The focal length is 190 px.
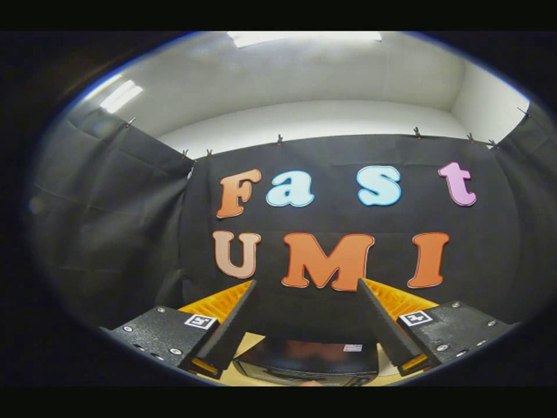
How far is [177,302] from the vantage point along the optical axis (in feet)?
3.01

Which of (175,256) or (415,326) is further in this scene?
(175,256)

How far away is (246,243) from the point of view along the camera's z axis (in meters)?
0.88

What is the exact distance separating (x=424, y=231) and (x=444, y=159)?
17.53 inches

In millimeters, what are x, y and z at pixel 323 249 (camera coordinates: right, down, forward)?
(176, 184, 725)

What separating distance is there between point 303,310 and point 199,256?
26.22 inches

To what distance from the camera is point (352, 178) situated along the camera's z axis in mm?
780

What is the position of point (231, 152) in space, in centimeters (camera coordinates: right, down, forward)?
(-31.4, -41.2, 115.9)

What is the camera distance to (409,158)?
70.3 cm

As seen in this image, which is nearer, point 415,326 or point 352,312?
point 415,326

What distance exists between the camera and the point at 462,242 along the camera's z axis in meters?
0.48

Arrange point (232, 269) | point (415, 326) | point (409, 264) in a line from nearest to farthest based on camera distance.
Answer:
1. point (415, 326)
2. point (409, 264)
3. point (232, 269)

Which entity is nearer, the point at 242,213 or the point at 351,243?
the point at 351,243

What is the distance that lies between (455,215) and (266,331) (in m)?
1.03

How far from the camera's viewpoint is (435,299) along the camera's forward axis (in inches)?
18.11

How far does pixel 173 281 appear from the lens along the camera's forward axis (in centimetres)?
95.6

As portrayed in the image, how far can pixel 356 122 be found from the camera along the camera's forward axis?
5.831 ft

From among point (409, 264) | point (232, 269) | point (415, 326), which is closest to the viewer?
point (415, 326)

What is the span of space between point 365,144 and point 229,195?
774 millimetres

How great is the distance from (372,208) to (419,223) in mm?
211

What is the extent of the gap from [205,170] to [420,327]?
132.4cm

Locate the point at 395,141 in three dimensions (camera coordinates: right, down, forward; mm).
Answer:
(571, -403, 765)

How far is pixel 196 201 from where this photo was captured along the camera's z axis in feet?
3.70
